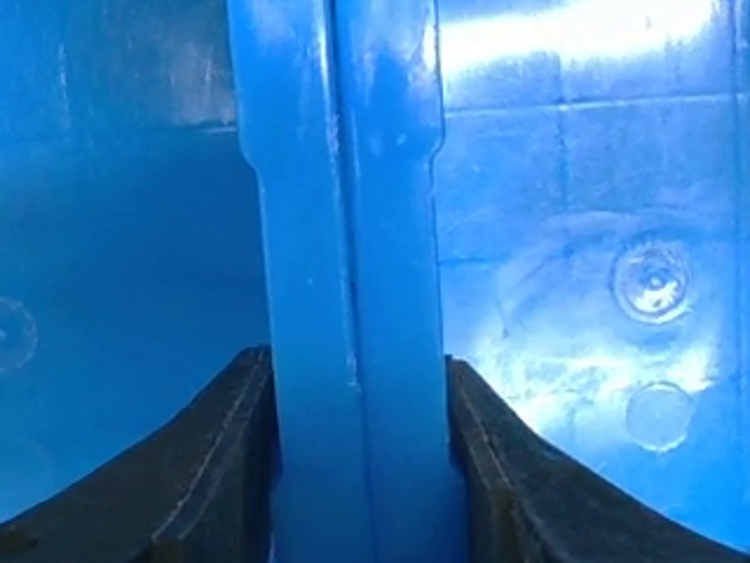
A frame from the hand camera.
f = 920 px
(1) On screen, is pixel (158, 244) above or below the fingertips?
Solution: above
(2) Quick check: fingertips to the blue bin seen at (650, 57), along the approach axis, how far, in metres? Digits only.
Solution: 0.083
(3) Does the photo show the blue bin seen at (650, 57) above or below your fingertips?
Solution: above
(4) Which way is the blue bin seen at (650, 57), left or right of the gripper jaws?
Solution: right
